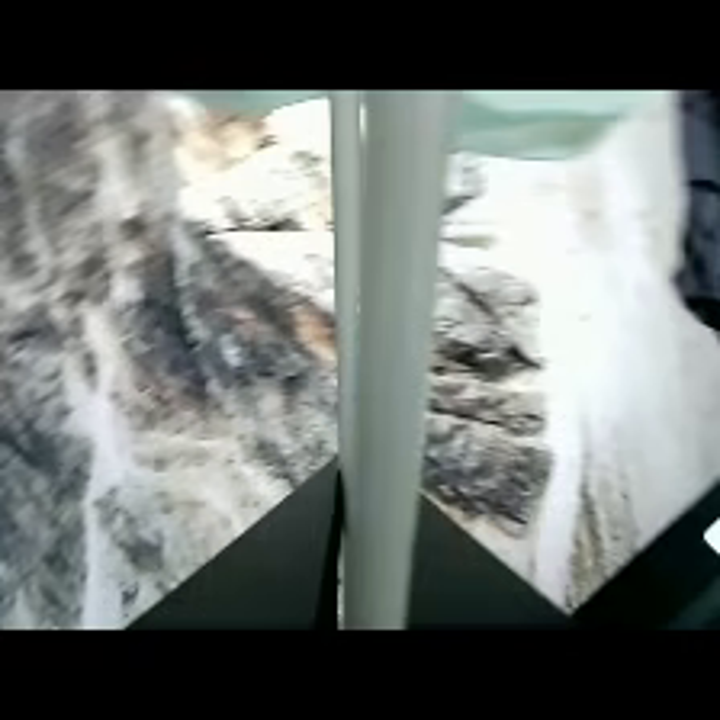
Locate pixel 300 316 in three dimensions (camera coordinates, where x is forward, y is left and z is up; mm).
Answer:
(379, 17, 27)

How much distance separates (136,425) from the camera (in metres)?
0.395

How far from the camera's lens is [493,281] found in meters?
0.362

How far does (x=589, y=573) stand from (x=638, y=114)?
221 mm

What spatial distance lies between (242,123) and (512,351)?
0.169 metres

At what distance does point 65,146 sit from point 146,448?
15.5 centimetres

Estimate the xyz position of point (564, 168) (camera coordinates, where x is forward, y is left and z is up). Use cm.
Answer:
(35.5, -10.5, 9.4)

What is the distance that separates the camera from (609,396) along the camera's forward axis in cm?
37.1

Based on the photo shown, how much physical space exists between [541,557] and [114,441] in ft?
0.735

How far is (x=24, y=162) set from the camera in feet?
1.242

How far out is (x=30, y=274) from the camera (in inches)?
15.12

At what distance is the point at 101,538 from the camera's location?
40.6cm

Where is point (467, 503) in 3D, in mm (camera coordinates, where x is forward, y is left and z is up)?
(382, -65, -65)

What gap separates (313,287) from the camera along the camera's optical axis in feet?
1.235

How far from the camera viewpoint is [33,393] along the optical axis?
39.3 centimetres

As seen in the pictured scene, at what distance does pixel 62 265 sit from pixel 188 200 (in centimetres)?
7.1

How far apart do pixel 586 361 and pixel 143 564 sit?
24.8cm

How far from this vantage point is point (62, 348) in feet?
1.278
